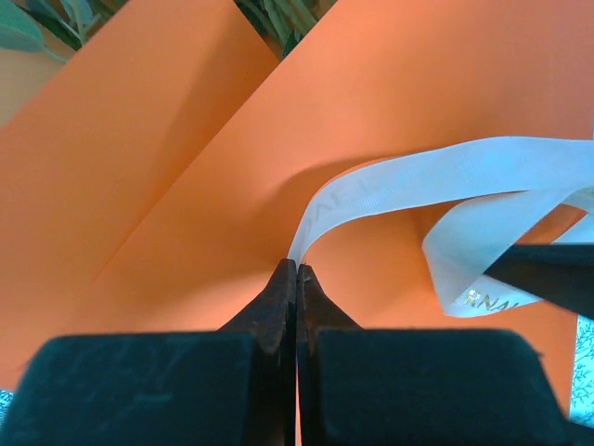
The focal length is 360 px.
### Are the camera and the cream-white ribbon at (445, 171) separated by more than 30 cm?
No.

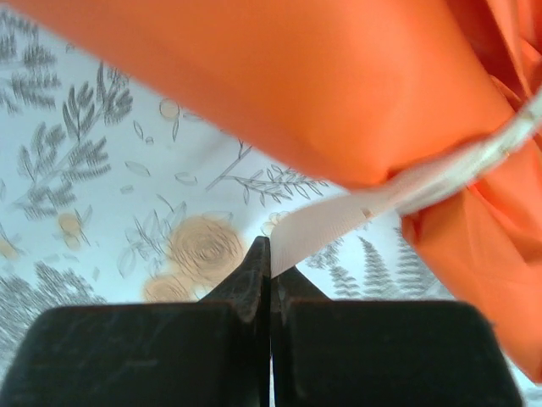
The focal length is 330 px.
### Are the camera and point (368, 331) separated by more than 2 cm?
Yes.

